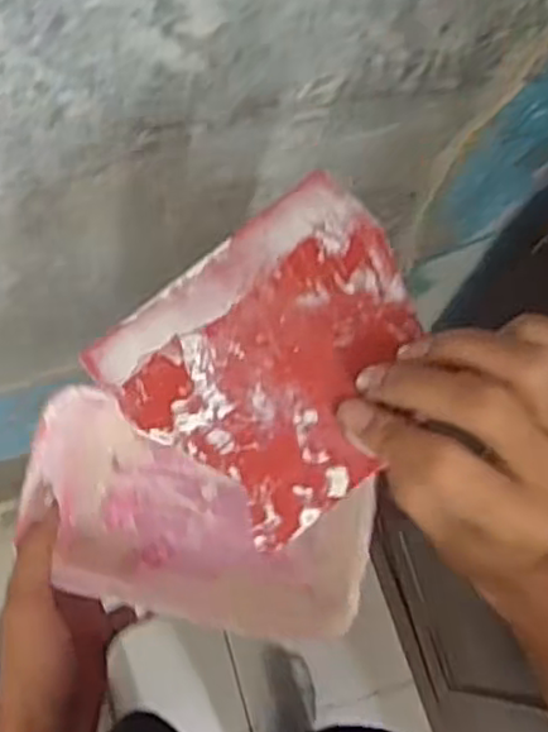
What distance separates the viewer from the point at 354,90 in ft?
1.607

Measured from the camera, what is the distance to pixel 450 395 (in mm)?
283

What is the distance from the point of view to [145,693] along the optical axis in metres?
1.469

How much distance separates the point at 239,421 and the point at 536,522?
10.8 cm

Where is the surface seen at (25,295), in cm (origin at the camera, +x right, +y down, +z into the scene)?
(-19.0, -5.4, 59.7)

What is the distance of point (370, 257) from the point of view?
12.88 inches

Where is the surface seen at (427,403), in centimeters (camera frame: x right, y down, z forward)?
(5.1, 1.2, 28.7)

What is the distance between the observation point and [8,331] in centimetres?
65.6

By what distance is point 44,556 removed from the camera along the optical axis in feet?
1.406

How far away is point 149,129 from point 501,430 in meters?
0.276

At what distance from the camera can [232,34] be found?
0.408 metres

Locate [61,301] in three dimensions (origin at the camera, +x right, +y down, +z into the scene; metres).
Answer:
(-0.170, -0.052, 0.626)

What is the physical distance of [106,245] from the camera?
56.8cm

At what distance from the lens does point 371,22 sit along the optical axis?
436mm
